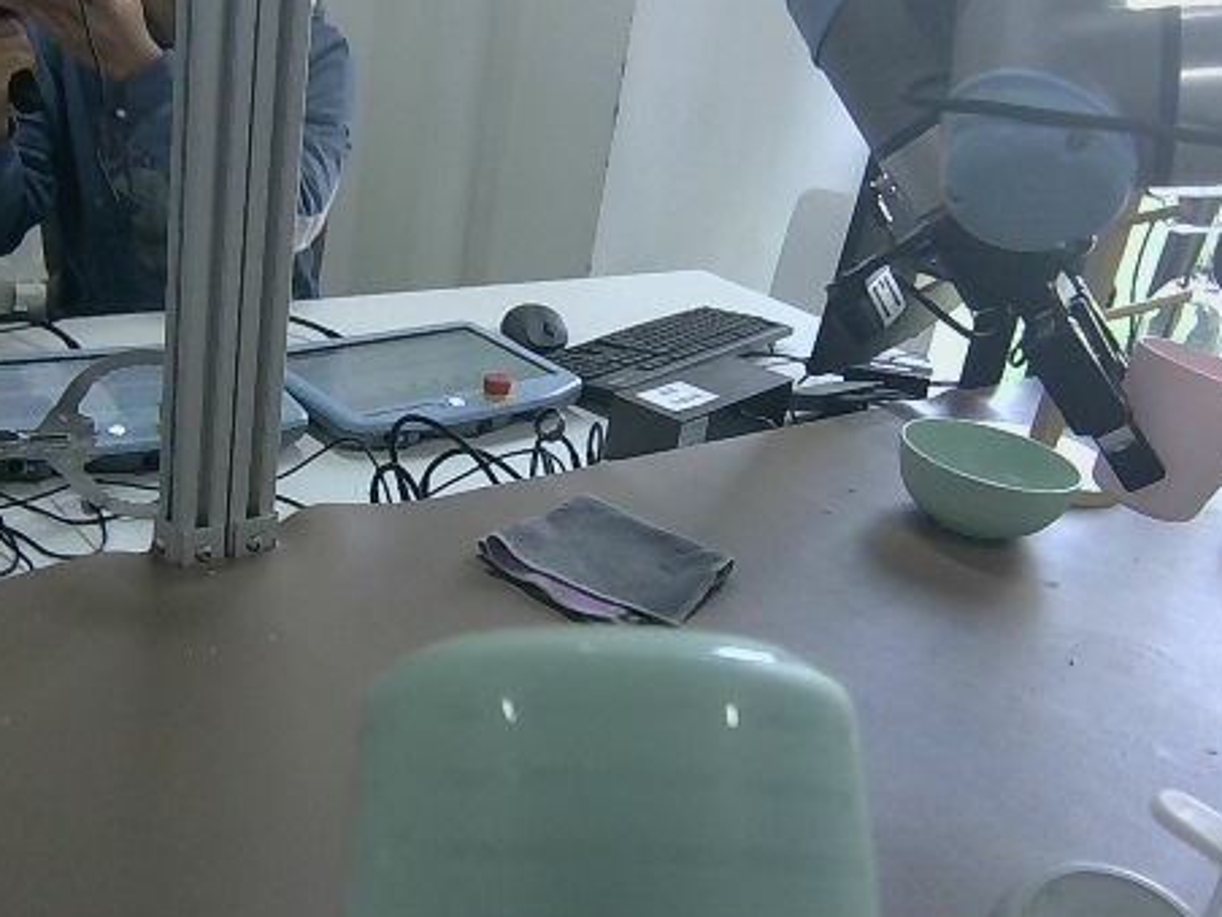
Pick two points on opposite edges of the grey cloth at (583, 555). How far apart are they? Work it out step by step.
Physical size ≈ 12.9 cm
Endpoints: (512, 524), (695, 606)
Size in pixels = sqrt((695 - 512)^2 + (606 - 524)^2) = 201 px
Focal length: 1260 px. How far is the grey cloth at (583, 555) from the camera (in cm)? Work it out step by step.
Distance from the camera = focal length * physical size / size in pixels = 1260 * 12.9 / 201 = 80.9 cm
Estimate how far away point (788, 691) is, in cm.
10.9
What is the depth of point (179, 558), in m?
0.72
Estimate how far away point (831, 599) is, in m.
0.82
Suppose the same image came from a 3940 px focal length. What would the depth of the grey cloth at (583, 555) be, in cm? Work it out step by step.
Distance from the camera = focal length * physical size / size in pixels = 3940 * 12.9 / 201 = 252.9 cm
